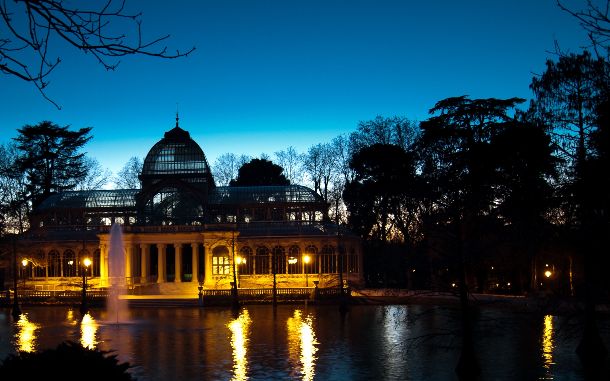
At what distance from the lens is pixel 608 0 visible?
855 centimetres

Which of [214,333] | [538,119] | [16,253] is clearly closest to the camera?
[538,119]

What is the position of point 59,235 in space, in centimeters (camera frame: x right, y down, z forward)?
(-2159, 400, 5008)

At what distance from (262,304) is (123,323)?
1255 cm

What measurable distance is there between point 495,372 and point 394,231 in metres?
36.9

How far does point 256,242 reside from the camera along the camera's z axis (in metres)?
48.6

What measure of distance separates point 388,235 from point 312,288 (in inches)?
501

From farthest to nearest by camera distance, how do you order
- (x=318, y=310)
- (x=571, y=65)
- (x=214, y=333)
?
(x=318, y=310) → (x=214, y=333) → (x=571, y=65)

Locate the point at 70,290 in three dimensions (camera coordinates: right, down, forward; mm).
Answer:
(-18523, 7880, 45034)

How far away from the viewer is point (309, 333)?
25.2 metres

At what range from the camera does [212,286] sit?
155ft

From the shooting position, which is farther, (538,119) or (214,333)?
(214,333)

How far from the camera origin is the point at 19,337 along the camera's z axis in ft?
79.7

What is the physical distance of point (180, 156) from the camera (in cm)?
5350

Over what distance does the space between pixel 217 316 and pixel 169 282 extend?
15.2 meters

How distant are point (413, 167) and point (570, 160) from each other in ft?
16.4

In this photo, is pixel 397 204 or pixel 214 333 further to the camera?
pixel 214 333

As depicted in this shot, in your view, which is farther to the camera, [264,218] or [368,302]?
[264,218]

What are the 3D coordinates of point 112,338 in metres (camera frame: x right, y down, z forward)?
(-8.12, 6.24, 24.07)

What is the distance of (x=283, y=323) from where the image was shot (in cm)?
2910

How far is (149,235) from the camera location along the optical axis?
48.4 metres

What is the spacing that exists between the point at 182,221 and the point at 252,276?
8.12 metres

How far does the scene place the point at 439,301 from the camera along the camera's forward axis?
126ft
